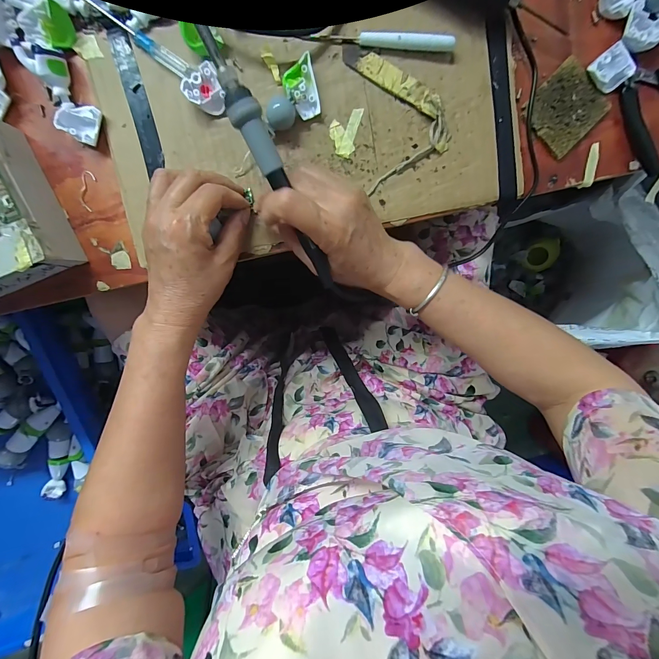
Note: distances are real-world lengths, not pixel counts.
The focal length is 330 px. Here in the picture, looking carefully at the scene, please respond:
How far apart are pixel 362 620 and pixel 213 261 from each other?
0.245 metres

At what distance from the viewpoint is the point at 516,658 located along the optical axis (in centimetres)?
12.3

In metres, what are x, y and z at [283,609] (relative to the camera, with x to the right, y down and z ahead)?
(-0.021, 0.130, 0.152)

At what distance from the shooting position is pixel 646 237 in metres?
0.400

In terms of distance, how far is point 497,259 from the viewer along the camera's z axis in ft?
2.533

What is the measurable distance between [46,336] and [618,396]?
677mm

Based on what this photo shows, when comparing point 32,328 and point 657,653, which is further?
point 32,328

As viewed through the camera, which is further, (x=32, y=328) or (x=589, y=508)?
(x=32, y=328)

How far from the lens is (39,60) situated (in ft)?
0.843

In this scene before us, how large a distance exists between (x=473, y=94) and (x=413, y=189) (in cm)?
9.4

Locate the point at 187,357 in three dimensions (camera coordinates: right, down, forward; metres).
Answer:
(-0.121, 0.023, 0.277)

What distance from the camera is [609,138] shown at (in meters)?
0.307

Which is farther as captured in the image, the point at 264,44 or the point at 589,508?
the point at 264,44

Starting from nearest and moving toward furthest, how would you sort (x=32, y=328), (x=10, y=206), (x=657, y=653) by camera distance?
1. (x=657, y=653)
2. (x=10, y=206)
3. (x=32, y=328)

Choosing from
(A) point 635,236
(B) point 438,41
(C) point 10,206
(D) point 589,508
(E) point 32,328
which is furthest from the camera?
(E) point 32,328

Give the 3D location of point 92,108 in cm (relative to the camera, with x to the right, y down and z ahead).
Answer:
(-19.8, -18.5, 27.3)

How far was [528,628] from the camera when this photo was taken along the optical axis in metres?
0.132

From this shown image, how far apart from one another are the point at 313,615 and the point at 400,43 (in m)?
0.398

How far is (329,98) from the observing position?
29.0cm

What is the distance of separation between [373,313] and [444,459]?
277 mm

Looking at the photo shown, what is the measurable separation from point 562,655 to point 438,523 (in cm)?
5.9

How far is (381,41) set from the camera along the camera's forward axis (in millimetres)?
276

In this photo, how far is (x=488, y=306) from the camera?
285mm
